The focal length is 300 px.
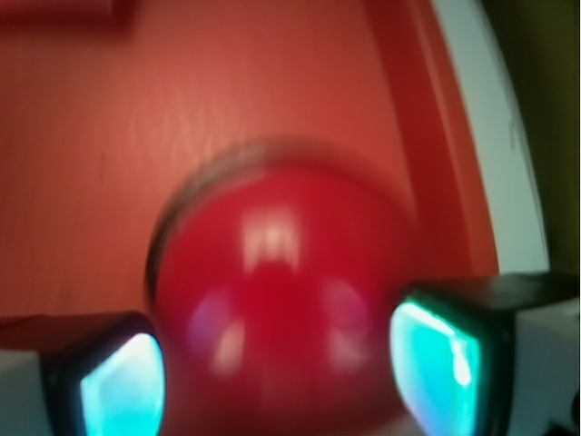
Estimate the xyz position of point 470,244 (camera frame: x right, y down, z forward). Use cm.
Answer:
(6.7, 0.8, 10.0)

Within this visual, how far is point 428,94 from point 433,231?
4.8 centimetres

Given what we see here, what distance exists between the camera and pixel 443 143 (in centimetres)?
9.9

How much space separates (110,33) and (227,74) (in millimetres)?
42

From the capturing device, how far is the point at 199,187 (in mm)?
100

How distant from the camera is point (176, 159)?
0.099m

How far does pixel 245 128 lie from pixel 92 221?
5.9 centimetres

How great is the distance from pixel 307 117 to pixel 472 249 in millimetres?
74

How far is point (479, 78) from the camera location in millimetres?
121

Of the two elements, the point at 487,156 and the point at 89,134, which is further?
the point at 487,156

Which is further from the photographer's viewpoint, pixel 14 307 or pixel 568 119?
pixel 568 119

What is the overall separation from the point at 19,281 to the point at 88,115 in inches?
2.31

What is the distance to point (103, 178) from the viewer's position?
0.096m

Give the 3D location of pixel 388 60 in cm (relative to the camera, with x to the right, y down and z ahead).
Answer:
(4.2, -6.0, 10.8)

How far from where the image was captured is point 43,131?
92mm

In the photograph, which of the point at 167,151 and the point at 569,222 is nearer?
the point at 167,151

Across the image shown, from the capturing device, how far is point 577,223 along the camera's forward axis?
117 mm

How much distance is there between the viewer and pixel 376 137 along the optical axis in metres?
0.110

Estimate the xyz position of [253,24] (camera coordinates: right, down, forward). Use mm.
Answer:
(-8, -70, 104)

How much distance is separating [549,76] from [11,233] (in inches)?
8.52

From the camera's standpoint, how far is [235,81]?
10.2 cm
